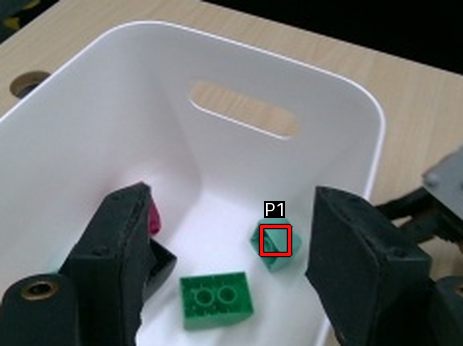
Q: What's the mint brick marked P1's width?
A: 3.2 cm.
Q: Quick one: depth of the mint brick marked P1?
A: 30.9 cm.
